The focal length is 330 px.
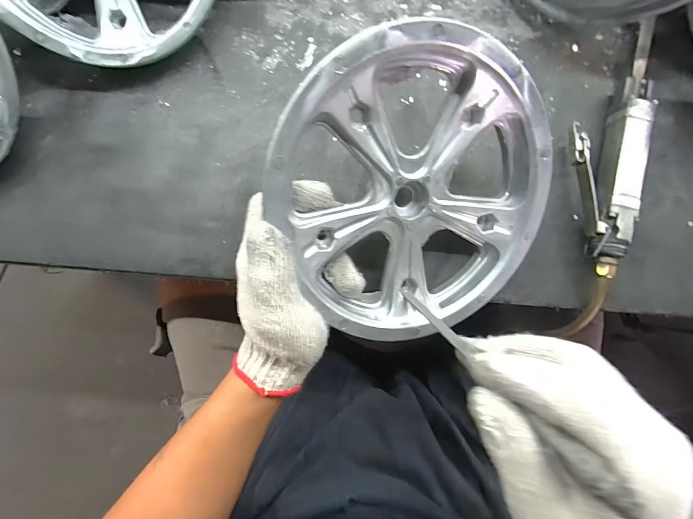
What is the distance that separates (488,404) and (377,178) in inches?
6.35

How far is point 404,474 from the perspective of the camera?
1.185 feet

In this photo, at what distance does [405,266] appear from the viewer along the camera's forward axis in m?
0.273

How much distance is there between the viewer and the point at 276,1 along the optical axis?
0.325 meters

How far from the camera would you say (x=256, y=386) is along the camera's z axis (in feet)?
0.797

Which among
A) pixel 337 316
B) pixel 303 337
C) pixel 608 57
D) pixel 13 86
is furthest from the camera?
pixel 608 57

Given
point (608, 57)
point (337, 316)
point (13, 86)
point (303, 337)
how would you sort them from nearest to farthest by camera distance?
point (303, 337) < point (337, 316) < point (13, 86) < point (608, 57)

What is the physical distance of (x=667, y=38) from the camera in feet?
0.990

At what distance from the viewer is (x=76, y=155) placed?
1.055 feet

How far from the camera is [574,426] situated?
14.7cm

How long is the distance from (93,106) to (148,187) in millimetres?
98

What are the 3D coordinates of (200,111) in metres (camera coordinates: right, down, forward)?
(-0.140, -0.143, 0.322)

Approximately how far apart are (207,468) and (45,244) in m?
0.259

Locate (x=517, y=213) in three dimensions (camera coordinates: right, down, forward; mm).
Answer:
(143, -38, 278)

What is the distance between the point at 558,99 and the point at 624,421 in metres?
0.278

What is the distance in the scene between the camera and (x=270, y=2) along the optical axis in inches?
12.80

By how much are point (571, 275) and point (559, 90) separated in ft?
0.567

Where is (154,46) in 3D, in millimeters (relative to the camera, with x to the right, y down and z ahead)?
(-172, -191, 300)

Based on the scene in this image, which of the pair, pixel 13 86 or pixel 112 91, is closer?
pixel 13 86

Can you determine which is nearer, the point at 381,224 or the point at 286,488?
the point at 381,224

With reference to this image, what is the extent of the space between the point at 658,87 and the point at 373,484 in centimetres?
47.5

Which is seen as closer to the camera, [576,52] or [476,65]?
[476,65]

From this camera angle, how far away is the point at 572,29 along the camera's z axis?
31.1cm
